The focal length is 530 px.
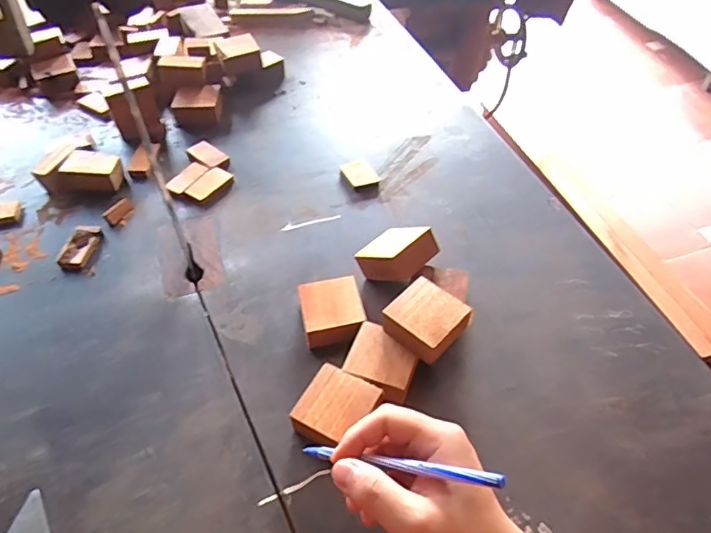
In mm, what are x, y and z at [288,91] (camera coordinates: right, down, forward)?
(-101, -262, 793)

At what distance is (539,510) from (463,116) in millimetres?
519

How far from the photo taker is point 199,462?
1.381 ft

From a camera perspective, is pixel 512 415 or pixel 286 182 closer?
pixel 512 415

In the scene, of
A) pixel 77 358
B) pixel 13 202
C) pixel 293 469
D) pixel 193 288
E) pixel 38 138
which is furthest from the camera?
pixel 38 138

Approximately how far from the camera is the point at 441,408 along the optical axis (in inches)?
17.68

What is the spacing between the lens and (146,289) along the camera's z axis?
1.770ft

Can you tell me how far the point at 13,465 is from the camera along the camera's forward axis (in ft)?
1.388

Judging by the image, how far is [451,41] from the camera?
4.462 ft

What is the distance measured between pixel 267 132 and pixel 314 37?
0.897ft

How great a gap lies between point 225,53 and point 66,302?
0.423 m

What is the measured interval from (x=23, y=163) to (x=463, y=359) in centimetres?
59.7

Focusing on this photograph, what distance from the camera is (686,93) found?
233.9 cm

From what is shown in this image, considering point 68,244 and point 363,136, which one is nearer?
point 68,244

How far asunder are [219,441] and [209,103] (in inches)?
18.48

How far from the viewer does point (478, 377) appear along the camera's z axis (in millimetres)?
465

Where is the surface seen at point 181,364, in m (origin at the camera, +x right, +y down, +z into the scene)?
(-0.158, 0.089, 0.481)

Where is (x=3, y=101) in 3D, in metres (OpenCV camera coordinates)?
(-0.516, -0.241, 0.777)

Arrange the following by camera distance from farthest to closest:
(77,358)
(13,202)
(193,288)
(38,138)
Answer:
(38,138) → (13,202) → (193,288) → (77,358)

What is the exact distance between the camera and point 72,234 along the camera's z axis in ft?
1.914

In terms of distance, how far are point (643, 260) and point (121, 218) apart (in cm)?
139.5

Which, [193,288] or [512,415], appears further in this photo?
[193,288]

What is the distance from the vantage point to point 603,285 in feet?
1.750
